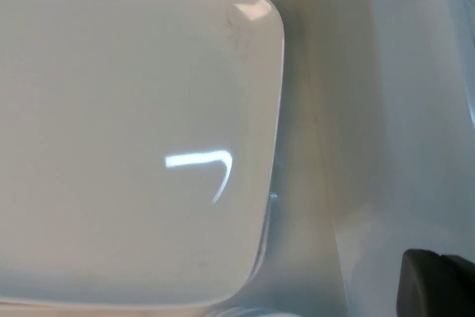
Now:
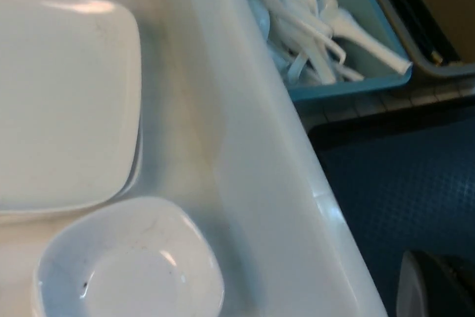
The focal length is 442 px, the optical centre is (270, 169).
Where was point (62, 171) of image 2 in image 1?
[164, 233]
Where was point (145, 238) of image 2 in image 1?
out of view
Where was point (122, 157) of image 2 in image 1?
[245, 226]
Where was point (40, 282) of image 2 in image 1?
out of view
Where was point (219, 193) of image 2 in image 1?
[341, 267]
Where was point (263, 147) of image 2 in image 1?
hidden
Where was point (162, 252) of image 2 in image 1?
out of view
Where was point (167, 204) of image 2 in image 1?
out of view
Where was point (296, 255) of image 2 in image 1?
out of view
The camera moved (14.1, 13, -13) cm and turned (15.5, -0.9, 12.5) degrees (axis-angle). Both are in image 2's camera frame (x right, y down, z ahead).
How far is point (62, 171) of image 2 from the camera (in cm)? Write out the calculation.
In image 1: (164, 233)
Lens distortion: small
Without the rotation = (164, 233) rotated by (-15.5, 0.9, -12.5) degrees = (194, 385)
Shift in y = 385 - 171 = 214 px
Pixels from centre = 385 - 169 = 216 px
Depth = (focal length * move down - pixels from centre * move ahead) / shift = (442 * 13 - 216 * (-13)) / 214 = (5746 - (-2808)) / 214 = 8554 / 214 = 40.0 cm
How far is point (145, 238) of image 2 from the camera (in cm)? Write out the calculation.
In image 1: out of view, so can't triangulate
Depth ~ 37.3 cm
